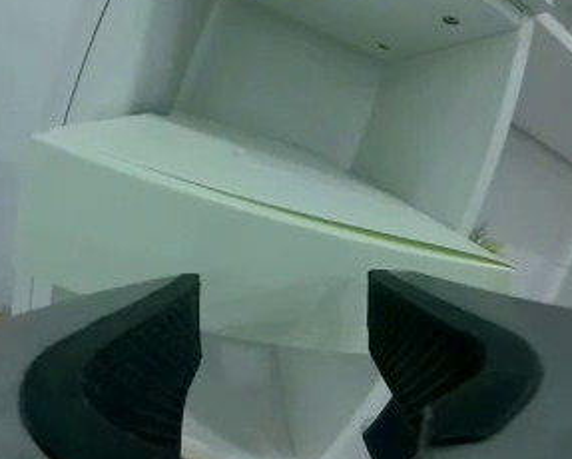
The depth of the surface at (284,112) minus the depth of the surface at (451,94) comes out to 13.8 cm.
From the viewpoint of this photo, the box at pixel (232,210) is 9.2 cm away.
The range from the camera to the surface at (172,292) is 8.5 cm.
Along the camera's viewing axis, the surface at (120,4) is 12.1 cm out.
In this image, the surface at (381,110) is behind the surface at (92,166) by roughly 27.6 cm.
